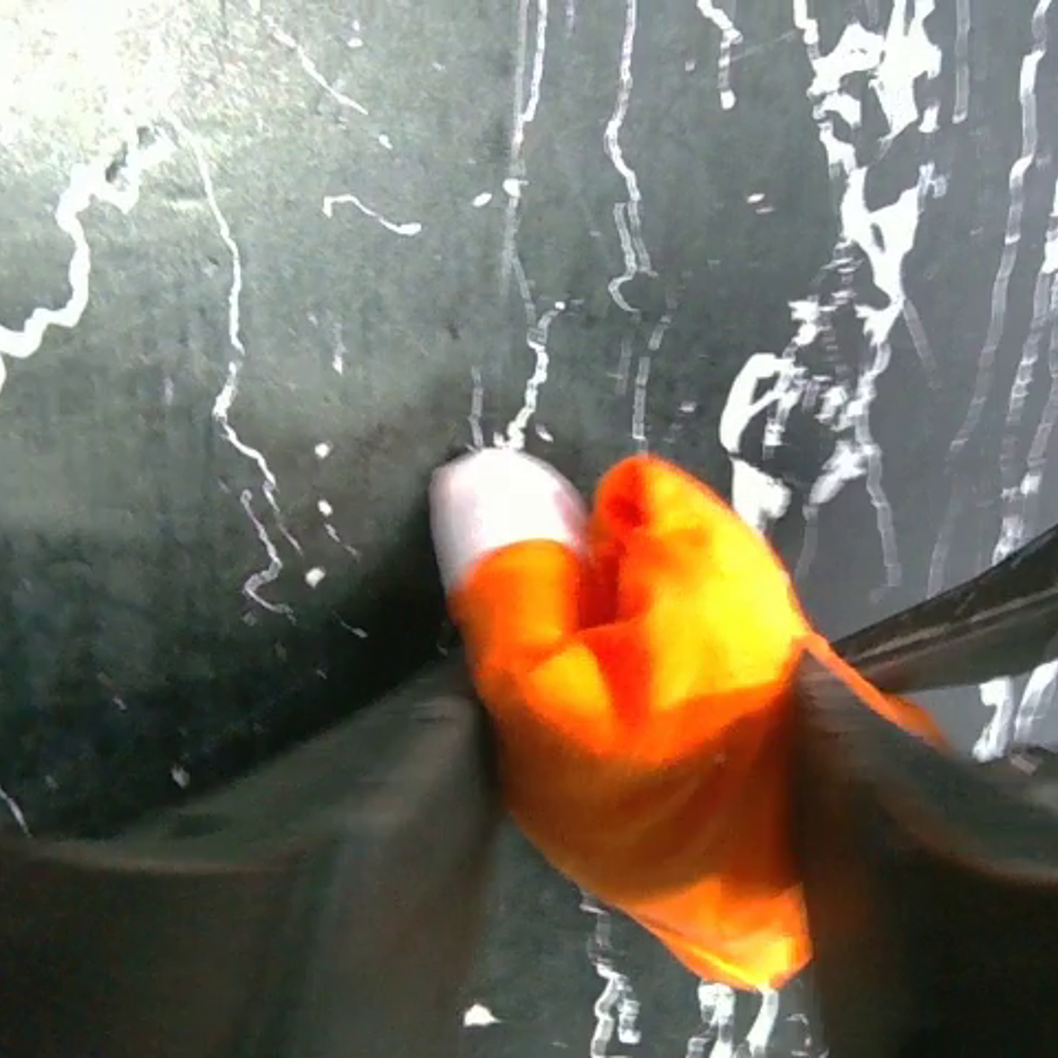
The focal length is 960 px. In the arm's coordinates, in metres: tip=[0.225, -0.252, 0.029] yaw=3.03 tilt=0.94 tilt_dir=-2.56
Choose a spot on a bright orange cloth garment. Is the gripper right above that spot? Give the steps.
Bright orange cloth garment: pixel (638, 633)
Going straight down, the gripper lands at: (561, 619)
Gap right in the picture ≈ -0.022 m (as if seen from straight overhead; perspective puts the point's pixel right of the landing spot)
Gap up in the picture ≈ 0.018 m
Picture right, in the arm's axes = (cos(yaw), sin(yaw)) = (cos(3.03), sin(3.03)) = (-0.994, 0.111)
Picture up, in the arm's axes = (-sin(yaw), cos(yaw)) = (-0.111, -0.994)
Move = gap right × picture right + gap up × picture up = -0.022 × (-0.994, 0.111) + 0.018 × (-0.111, -0.994) = (0.020, -0.020) m
Target = tip + move = (0.225, -0.252) + (0.020, -0.020) = (0.245, -0.272) m
Distance to move = √(0.020² + (-0.020)²) = 0.028 m
Lined up (within 0.02 m)? 0.028 ≥ 0.02, so no
